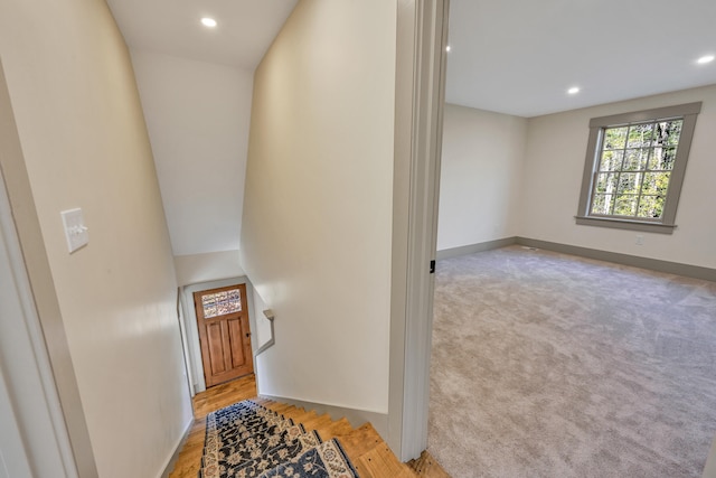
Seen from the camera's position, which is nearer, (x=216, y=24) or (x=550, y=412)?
(x=550, y=412)

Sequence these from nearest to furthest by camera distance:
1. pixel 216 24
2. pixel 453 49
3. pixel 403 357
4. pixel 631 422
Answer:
pixel 403 357 < pixel 631 422 < pixel 216 24 < pixel 453 49

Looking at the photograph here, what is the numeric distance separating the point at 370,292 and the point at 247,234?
315cm

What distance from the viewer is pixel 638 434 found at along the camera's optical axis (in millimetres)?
1463

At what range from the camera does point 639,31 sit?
2.26 m

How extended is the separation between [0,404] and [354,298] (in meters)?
1.17

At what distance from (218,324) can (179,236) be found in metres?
2.11

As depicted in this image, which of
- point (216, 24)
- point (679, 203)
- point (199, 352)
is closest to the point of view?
point (216, 24)

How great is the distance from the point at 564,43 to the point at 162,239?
423cm

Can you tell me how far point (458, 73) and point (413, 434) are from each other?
11.2ft

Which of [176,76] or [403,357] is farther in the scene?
[176,76]

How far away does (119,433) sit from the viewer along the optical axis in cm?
117

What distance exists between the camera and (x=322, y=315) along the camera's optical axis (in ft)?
6.30

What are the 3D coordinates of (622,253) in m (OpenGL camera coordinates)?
(4.16, -0.23, -4.43)

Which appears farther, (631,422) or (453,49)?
(453,49)

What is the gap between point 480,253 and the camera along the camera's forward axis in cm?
521

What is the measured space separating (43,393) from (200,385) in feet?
18.3

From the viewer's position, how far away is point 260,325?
5148 mm

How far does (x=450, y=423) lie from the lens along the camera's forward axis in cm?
153

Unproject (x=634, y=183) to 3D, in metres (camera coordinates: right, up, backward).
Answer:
(4.28, 0.86, -4.35)

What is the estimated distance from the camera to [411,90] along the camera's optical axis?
95cm

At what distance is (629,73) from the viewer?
10.2ft

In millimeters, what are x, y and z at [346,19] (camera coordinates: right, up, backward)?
(-54, 999, -1283)
